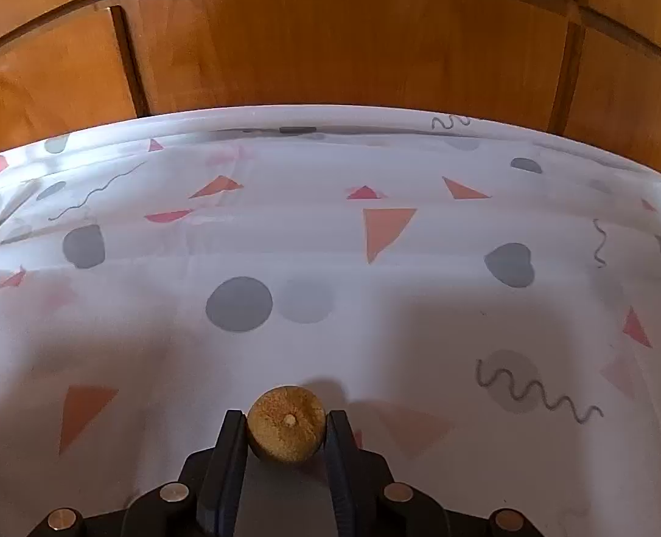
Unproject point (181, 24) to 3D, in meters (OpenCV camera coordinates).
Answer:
(-0.114, -0.210, 0.247)

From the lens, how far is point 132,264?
0.586ft

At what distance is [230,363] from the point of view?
0.14 meters

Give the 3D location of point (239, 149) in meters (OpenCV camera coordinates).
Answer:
(-0.067, -0.093, 0.272)

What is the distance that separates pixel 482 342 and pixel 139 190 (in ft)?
0.76

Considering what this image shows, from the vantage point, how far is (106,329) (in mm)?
151

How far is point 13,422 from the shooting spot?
109 mm

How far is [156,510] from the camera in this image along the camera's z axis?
6.0cm

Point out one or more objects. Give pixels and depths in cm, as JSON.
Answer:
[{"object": "small tan round fruit", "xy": [287, 424], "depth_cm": 10.3}]

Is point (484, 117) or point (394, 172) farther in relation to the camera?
point (484, 117)

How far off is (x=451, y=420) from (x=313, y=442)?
0.190 ft

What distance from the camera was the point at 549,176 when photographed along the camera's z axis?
0.26 metres

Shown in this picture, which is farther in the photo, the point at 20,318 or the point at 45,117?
the point at 45,117

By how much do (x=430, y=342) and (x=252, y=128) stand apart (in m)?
0.23

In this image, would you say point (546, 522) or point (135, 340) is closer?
point (546, 522)

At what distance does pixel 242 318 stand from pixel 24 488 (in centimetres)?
12.3

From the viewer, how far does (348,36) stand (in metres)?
0.26

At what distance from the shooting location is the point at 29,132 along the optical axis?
287mm
